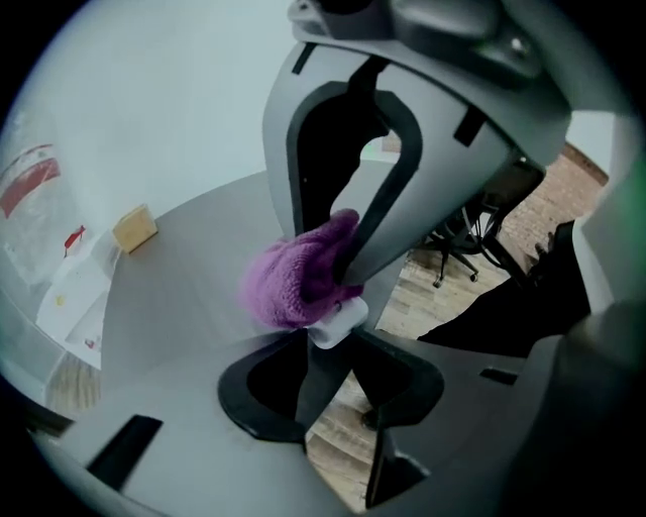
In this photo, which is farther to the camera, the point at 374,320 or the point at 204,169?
the point at 204,169

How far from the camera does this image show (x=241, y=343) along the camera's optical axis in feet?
0.349

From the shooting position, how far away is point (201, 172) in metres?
0.490

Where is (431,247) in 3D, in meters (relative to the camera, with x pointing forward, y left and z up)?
(1.194, -0.938, 0.081)

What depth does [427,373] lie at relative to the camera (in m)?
0.033

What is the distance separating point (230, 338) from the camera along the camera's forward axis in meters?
0.111

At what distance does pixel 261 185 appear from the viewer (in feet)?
1.570

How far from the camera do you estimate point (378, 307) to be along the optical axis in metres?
0.128

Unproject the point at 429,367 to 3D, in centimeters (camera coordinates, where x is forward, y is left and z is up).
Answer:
(3.6, -3.2, -3.4)

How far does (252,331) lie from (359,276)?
102 mm

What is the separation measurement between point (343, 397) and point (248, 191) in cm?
100.0

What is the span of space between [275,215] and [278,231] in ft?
0.213

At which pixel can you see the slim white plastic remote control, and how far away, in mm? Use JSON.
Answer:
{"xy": [338, 321], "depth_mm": 88}

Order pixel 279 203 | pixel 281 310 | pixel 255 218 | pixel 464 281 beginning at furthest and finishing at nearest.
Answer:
pixel 464 281 → pixel 255 218 → pixel 279 203 → pixel 281 310

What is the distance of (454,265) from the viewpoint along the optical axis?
3.692ft

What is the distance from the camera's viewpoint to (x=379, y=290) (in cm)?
14.1

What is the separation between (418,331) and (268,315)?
3.190ft

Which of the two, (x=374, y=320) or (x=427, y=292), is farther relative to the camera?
(x=427, y=292)
